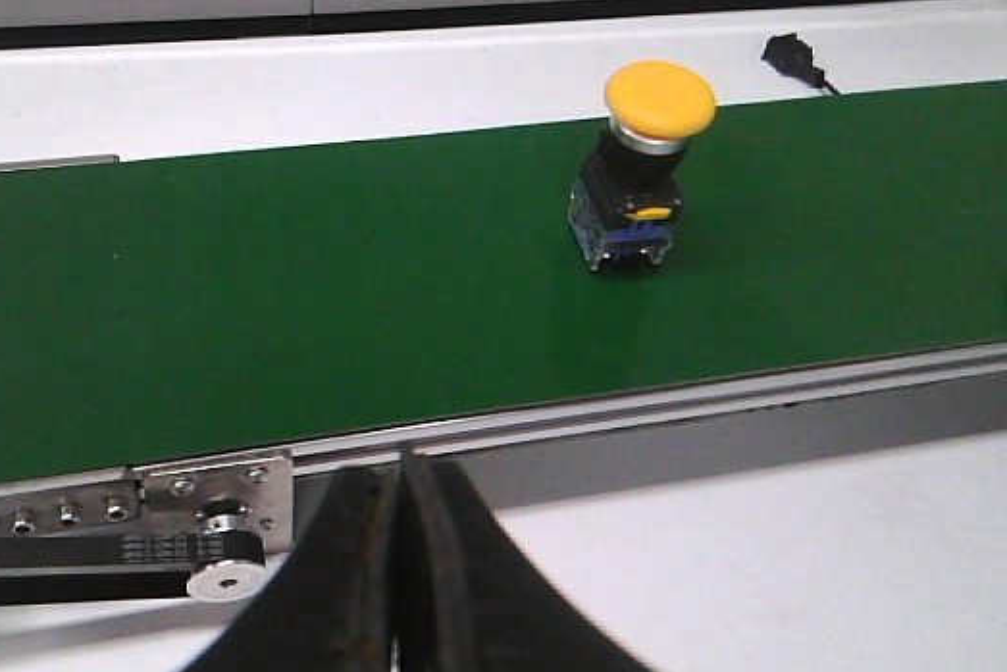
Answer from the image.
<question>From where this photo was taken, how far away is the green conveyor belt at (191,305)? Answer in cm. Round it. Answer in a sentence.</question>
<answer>Seen from the camera, the green conveyor belt at (191,305) lies at a depth of 35 centimeters.</answer>
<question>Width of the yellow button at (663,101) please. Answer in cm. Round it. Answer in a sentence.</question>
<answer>For the yellow button at (663,101), the width is 4 centimeters.</answer>
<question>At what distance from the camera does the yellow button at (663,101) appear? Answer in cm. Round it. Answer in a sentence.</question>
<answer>Seen from the camera, the yellow button at (663,101) lies at a depth of 33 centimeters.</answer>
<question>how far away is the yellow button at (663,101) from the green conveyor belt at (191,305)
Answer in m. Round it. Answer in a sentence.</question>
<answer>The estimated distance from the yellow button at (663,101) to the green conveyor belt at (191,305) is 0.18 meters.</answer>
